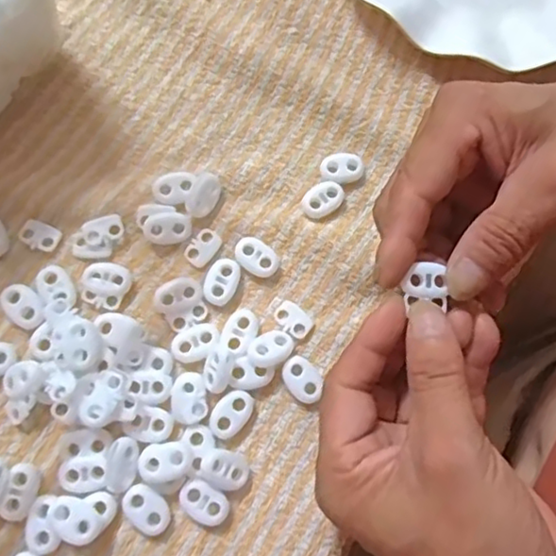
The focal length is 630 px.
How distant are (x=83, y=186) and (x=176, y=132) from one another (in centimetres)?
5.3

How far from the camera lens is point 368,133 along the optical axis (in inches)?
12.60

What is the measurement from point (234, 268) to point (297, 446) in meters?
0.09

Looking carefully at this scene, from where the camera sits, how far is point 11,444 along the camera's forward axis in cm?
29.0

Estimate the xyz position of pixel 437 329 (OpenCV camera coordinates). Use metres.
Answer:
(0.064, 0.020, 0.249)

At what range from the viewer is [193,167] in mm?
316

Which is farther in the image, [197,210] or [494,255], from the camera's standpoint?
[197,210]

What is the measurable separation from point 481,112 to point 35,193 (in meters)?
0.21

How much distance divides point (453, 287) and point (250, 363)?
0.320 ft

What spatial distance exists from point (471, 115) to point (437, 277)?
0.07 meters

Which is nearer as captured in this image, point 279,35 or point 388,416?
point 388,416

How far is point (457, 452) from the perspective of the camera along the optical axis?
220 mm

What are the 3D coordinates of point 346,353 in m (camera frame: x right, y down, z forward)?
(0.028, 0.030, 0.257)

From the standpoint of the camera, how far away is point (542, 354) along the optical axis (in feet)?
1.14

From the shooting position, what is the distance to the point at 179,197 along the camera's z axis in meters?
0.31

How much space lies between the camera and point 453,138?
9.69 inches

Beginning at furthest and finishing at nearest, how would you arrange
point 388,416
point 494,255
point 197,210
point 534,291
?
1. point 534,291
2. point 197,210
3. point 388,416
4. point 494,255

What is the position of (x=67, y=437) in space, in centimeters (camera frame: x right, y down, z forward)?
(-9.0, 6.8, 28.6)

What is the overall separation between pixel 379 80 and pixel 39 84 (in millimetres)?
177

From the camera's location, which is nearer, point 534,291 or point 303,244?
point 303,244

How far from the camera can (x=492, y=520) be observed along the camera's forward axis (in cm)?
21.4

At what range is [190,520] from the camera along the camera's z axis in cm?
28.3

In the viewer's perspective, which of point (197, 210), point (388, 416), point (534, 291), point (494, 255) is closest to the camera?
point (494, 255)
